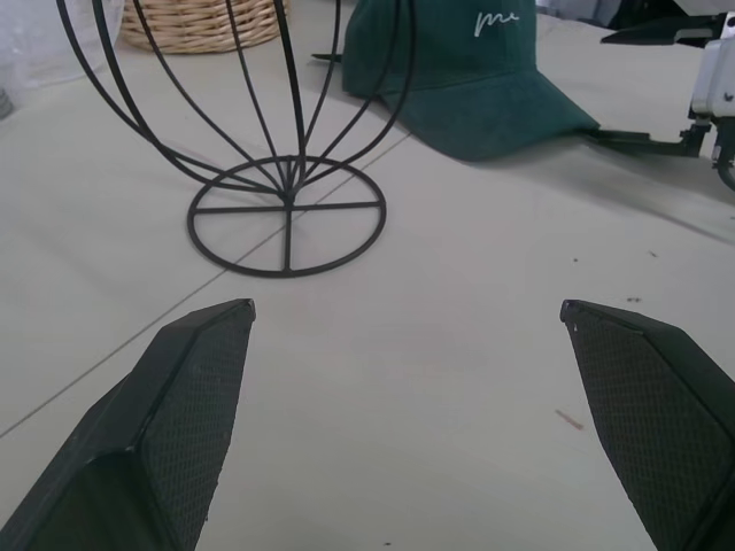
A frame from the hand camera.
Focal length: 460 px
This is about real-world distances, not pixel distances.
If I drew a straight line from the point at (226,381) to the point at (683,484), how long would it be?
0.075 metres
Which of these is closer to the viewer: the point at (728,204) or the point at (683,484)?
the point at (683,484)
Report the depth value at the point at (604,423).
0.085 metres
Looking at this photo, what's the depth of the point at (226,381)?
0.083 metres
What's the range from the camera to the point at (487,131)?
0.357 metres
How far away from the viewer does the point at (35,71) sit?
0.432 metres
